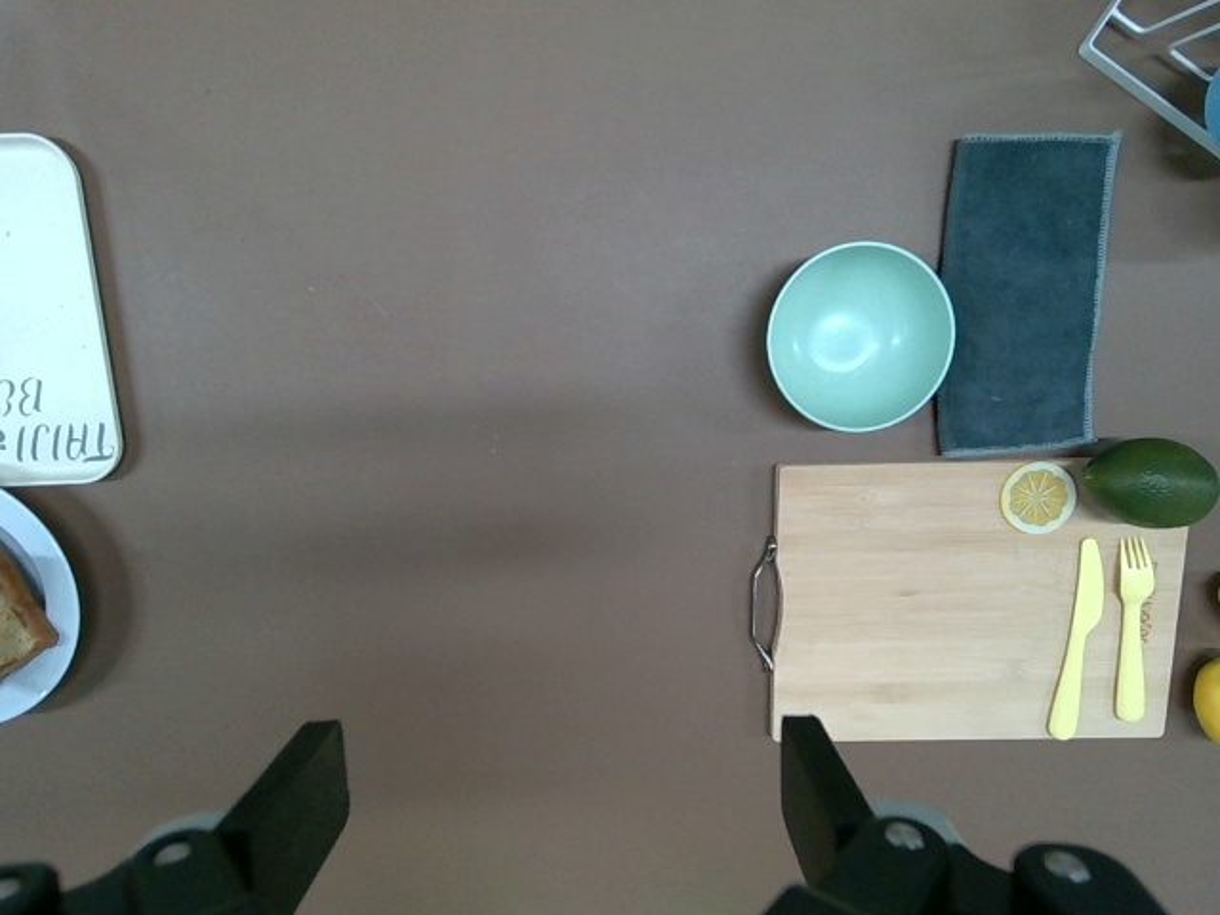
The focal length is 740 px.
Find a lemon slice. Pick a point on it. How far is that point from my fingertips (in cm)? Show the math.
Where the fingertips would meet: pixel (565, 728), depth ≈ 16.4 cm
Lemon slice: pixel (1039, 490), depth ≈ 57.6 cm
Forward = object depth - fingertip depth = 57.6 - 16.4 = 41.2 cm
Right of the fingertips ≈ 34.5 cm
Down from the fingertips ≈ -3.6 cm
Straight-line distance = √(forward² + right² + down²) = √(41.2² + 34.5² + (-3.6)²) = 53.9 cm
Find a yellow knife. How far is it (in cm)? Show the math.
Location: (1091, 580)
Edge pixels: (1062, 739), (1097, 544)
Size in the image = √((1097 - 1062)² + (739 - 544)²) = 198 px
Physical size ≈ 16.9 cm
Distance from the camera = focal length · physical size / size in the image = 740 · 16.9 / 198 = 63.2 cm
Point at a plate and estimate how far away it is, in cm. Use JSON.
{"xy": [27, 538], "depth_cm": 57.9}
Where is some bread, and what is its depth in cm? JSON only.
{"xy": [23, 609], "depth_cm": 58.2}
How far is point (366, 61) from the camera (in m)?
0.538
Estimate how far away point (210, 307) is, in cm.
57.2
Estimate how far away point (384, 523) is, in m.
0.601
